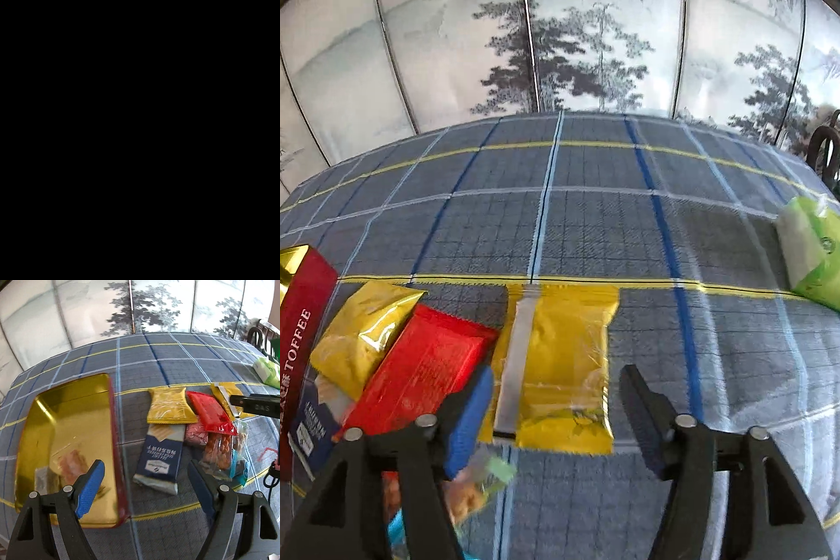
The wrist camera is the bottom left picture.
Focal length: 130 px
How far does the red packet at <211, 413> lie from the point of view of this shot (meters)? Round it.
0.18 m
For this image, determine the depth of the orange packet at <73, 463>. Use meters. Round it.
0.16 m
depth from camera for the spot at pixel <235, 434>
Use meters. Round it.
0.16 m
For this image, determine the depth of the gold pouch at <170, 406>. Use meters. Round it.
0.19 m
Could you work out the distance between the spot at pixel <152, 378> and the orange packet at <73, 463> (meters)? Round it.
0.23 m
Check: the grey packet at <43, 476> nearer than 0.076 m to camera? (yes/no)
no
